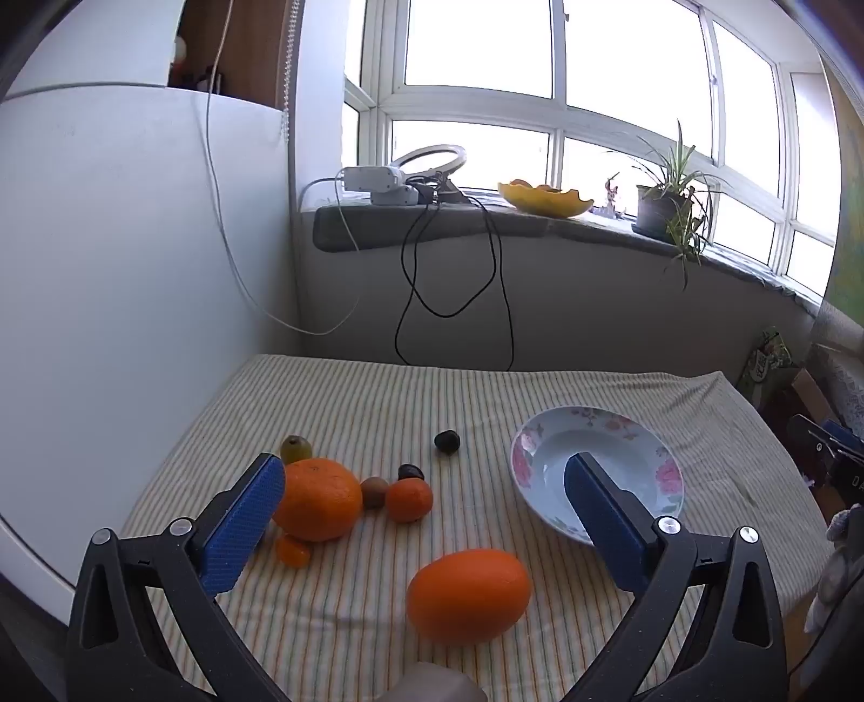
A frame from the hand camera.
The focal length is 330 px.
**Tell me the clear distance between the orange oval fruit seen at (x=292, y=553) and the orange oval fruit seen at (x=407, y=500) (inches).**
2.7

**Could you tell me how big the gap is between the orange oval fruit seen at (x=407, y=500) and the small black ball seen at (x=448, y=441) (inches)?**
2.5

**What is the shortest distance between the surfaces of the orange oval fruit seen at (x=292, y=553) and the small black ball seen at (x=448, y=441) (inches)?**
6.2

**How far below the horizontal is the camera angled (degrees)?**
30

